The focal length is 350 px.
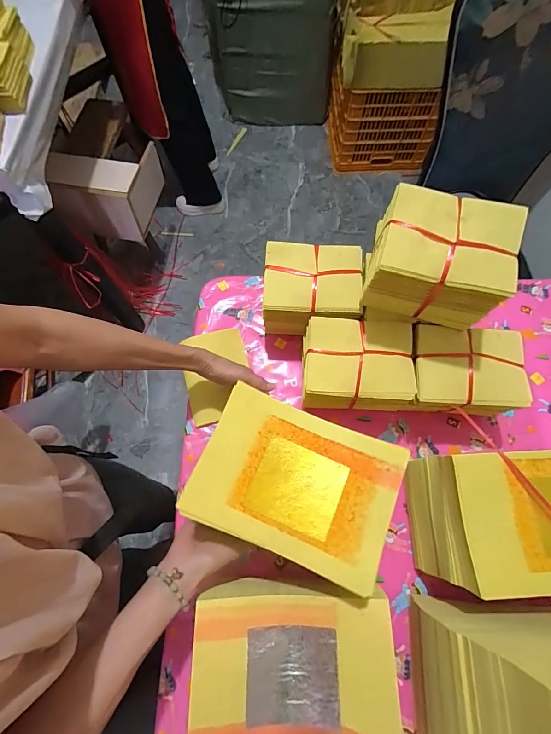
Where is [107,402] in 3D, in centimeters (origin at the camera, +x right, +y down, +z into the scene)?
(-66.7, 13.9, 137.3)

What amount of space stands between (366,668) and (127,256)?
1730mm

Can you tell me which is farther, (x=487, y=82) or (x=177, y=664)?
(x=487, y=82)

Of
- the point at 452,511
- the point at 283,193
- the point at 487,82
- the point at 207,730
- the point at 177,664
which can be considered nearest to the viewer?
the point at 207,730

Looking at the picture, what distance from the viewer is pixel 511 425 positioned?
614mm

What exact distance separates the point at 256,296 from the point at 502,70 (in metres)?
0.789

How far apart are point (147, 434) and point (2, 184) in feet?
2.891

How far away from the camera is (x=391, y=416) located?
0.617 metres

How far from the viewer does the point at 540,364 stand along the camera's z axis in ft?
2.125

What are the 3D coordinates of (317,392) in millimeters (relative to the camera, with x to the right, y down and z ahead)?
(61, 37, 508)

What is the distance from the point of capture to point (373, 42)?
4.025 feet

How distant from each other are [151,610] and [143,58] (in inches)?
58.80

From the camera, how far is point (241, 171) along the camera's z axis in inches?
67.54

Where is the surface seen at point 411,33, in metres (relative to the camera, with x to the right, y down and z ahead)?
(0.467, -1.145, 1.185)

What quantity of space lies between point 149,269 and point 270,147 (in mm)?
876

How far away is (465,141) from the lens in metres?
0.948

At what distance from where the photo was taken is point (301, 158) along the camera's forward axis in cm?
170.1

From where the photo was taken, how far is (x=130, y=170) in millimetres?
1132

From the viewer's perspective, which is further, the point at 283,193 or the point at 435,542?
the point at 283,193

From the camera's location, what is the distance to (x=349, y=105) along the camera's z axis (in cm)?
140.3

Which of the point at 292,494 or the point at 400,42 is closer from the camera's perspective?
the point at 292,494

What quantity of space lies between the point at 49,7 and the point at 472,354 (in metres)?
1.314

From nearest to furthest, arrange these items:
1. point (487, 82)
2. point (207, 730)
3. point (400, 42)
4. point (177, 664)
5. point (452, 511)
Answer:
point (207, 730) < point (452, 511) < point (177, 664) < point (487, 82) < point (400, 42)
